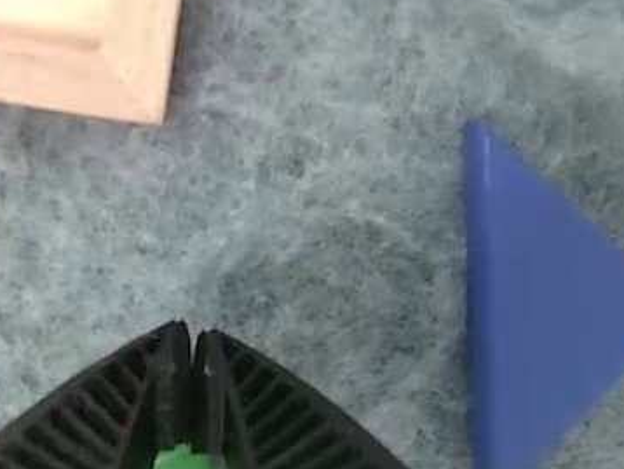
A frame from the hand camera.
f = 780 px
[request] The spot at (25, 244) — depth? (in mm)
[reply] About 127 millimeters
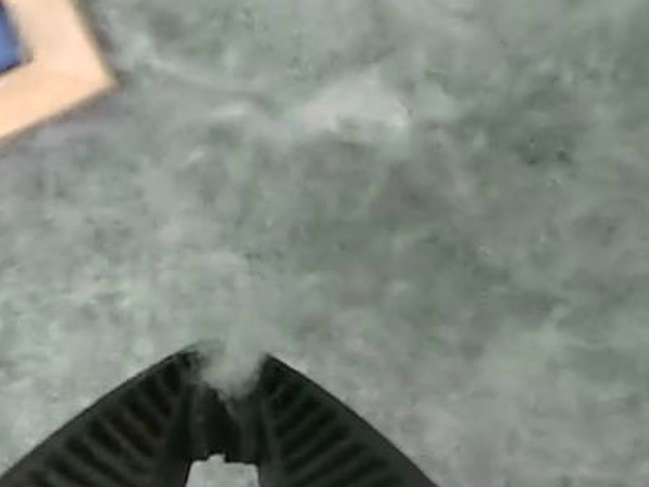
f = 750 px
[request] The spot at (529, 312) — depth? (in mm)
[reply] About 157 millimeters
